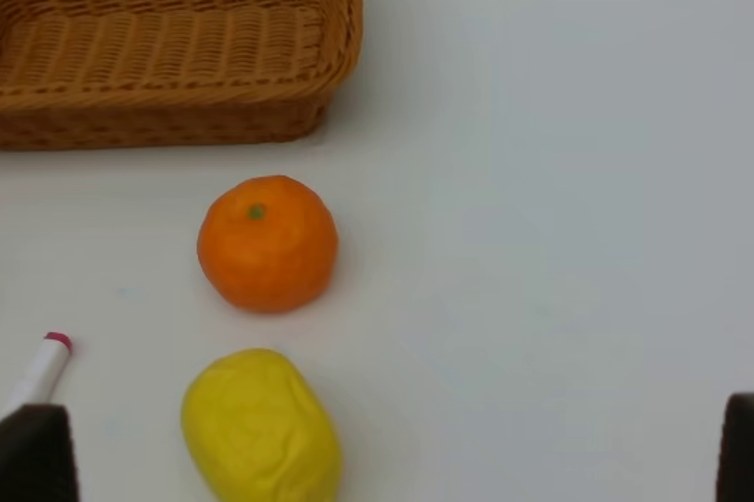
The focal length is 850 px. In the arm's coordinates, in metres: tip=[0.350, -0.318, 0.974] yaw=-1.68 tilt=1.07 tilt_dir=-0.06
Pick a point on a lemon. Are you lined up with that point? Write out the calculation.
Lemon: at (262, 440)
Spot straight below the gripper: below the picture
Offset right in the picture ≈ -0.064 m
Offset up in the picture ≈ 0.099 m
Picture right, in the arm's axes = (cos(yaw), sin(yaw)) = (cos(-1.68), sin(-1.68)) = (-0.109, -0.994)
Picture up, in the arm's axes = (-sin(yaw), cos(yaw)) = (0.994, -0.109)
Move = offset right × picture right + offset up × picture up = -0.064 × (-0.109, -0.994) + 0.099 × (0.994, -0.109) = (0.105, 0.053) m
Goal = tip + move = (0.350, -0.318) + (0.105, 0.053) = (0.455, -0.265) m
Distance to move = √(0.105² + 0.053²) = 0.118 m
Lined up (within 0.02 m)? 0.118 ≥ 0.02, so no
